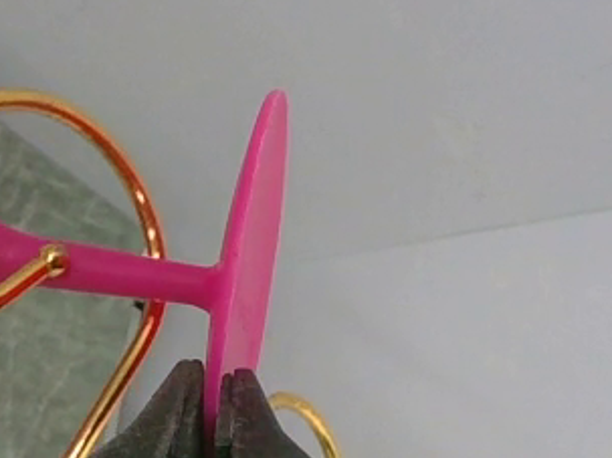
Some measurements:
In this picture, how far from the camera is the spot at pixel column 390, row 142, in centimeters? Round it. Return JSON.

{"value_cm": 51}

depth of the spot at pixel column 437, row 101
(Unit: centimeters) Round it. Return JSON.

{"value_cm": 48}

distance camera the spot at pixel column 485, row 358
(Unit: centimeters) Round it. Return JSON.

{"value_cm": 52}

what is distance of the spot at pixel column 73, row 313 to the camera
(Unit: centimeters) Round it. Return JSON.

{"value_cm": 58}

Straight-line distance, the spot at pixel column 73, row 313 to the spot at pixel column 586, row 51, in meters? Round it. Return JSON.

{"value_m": 0.39}

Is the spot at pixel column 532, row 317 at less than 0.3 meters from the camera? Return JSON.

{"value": false}

